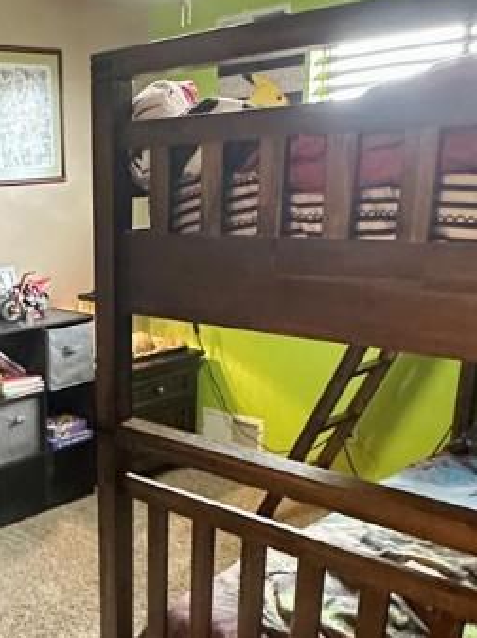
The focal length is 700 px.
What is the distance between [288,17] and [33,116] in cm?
257

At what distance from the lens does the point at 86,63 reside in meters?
3.52

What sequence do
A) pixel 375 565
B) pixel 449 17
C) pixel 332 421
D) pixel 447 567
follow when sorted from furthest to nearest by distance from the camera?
pixel 332 421 > pixel 447 567 > pixel 375 565 > pixel 449 17

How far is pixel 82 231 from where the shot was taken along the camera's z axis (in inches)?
144

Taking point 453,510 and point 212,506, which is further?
point 212,506

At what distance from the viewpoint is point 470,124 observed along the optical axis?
0.98 m

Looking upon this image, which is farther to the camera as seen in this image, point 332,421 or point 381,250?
point 332,421

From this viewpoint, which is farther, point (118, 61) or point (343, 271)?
point (118, 61)

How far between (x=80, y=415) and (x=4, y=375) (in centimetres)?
51

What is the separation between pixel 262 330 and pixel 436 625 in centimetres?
56

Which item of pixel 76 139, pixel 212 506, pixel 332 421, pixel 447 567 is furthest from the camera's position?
pixel 76 139

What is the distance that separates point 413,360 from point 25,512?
73.4 inches

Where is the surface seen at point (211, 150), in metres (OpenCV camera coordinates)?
(-0.05, -0.29, 1.23)

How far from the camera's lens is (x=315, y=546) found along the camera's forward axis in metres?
1.26

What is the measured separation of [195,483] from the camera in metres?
3.50

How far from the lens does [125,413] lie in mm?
1548

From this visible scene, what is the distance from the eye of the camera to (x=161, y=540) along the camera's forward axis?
153 centimetres

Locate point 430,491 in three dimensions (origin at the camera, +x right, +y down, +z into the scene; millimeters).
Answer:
(567, 519, 2126)

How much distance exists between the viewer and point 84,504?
3259 millimetres

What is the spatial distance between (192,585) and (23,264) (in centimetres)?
234

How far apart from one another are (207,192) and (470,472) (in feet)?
4.84

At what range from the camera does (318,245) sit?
111cm

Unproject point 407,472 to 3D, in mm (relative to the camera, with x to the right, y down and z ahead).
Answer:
(532, 492, 2257)
